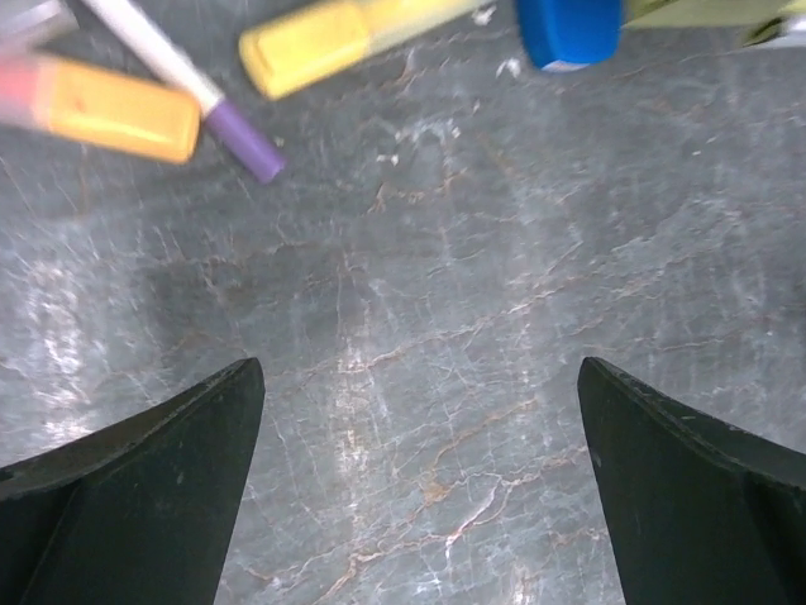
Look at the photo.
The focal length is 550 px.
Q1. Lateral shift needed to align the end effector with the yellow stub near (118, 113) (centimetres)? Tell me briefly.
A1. That's 9.6 cm to the left.

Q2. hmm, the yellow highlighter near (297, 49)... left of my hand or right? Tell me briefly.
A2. Confirmed: left.

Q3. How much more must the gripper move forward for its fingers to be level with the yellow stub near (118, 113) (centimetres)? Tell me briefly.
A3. It's 7.7 cm.

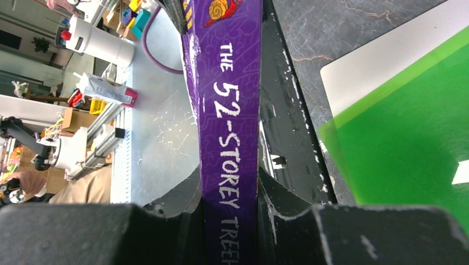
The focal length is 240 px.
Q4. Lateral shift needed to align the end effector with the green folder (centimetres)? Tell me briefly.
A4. That's 14.7 cm to the right.

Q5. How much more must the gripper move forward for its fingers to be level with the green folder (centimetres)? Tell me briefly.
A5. It's 4.9 cm.

